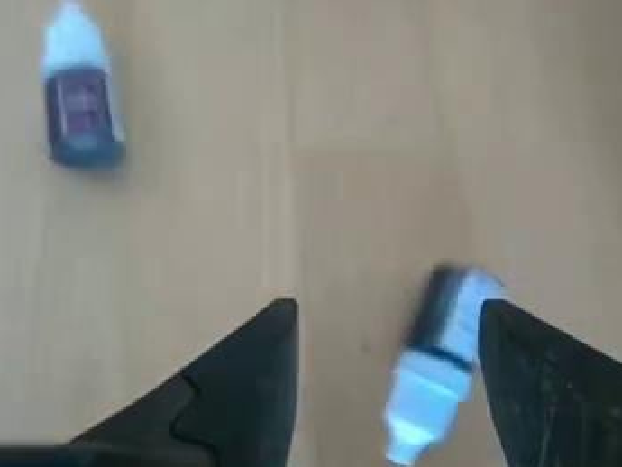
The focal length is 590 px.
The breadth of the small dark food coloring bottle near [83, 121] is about 0.7 inches.
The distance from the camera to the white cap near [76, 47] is 6.2 inches.
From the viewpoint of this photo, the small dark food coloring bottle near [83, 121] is 5.9 inches away.
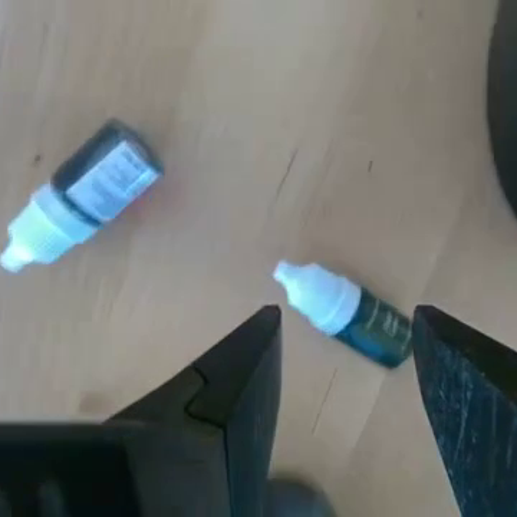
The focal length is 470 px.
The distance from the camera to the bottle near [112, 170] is 4.5 inches.
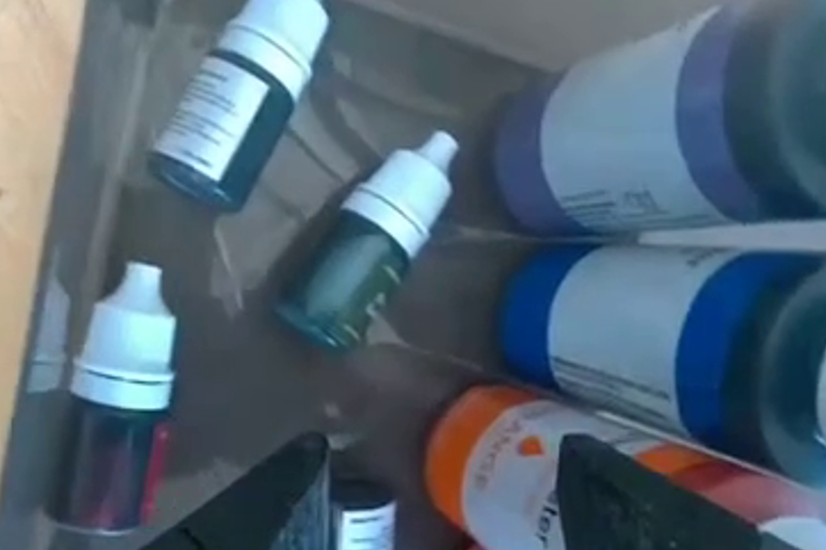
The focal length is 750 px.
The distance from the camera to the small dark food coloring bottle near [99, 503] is 5.2 inches.
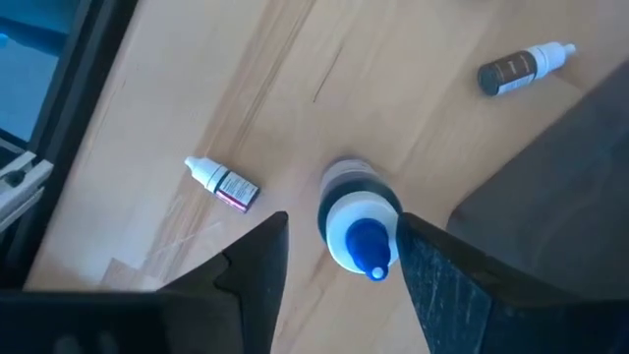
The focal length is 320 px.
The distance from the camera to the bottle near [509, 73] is 6.7 inches.
